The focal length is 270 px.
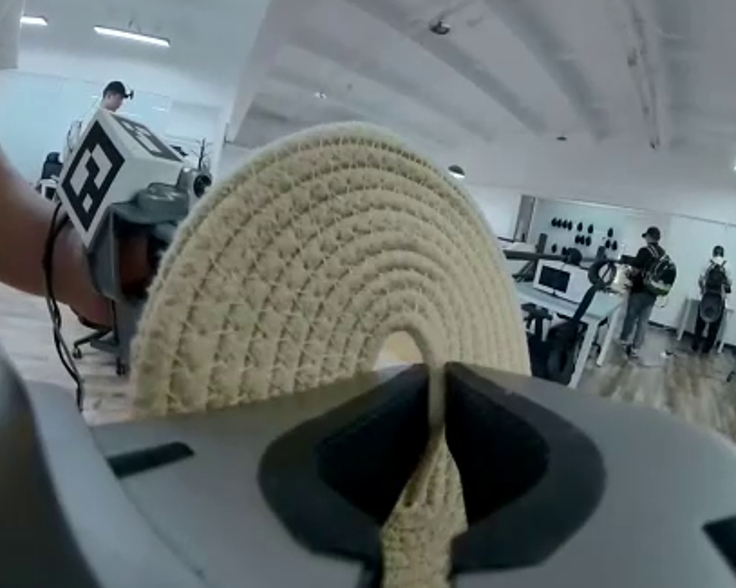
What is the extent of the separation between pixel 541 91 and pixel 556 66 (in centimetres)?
81.8

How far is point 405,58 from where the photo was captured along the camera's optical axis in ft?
10.400

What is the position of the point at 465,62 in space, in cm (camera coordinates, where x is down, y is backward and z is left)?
(-338.4, -290.4, -128.4)

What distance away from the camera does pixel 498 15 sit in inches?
64.97

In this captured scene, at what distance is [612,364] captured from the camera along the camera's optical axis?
2.249 m

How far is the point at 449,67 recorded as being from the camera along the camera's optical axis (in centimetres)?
311.3

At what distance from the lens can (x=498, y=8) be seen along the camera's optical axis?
62.04 inches

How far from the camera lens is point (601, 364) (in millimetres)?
2227

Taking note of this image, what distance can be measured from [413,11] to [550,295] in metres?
3.550

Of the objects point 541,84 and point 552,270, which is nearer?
point 552,270

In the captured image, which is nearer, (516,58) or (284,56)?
(516,58)

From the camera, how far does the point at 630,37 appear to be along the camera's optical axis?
43.33 inches

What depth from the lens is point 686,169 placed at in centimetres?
233.6

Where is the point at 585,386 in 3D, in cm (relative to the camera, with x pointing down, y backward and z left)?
(92.6, -193.8, -183.8)

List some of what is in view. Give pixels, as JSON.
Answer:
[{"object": "lid", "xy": [337, 270]}]

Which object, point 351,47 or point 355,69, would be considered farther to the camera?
point 355,69

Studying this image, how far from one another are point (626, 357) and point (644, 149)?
4.010 metres

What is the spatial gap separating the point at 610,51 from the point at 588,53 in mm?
279
